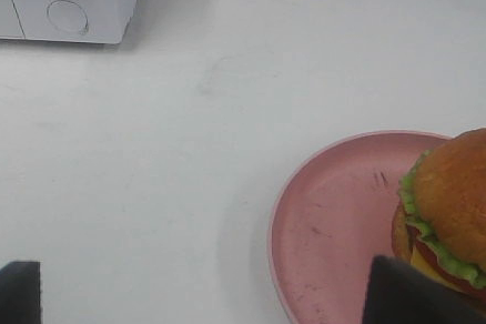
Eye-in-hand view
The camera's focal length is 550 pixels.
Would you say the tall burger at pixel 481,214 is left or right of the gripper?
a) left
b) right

b

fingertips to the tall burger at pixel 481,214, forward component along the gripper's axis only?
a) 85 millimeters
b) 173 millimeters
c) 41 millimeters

b

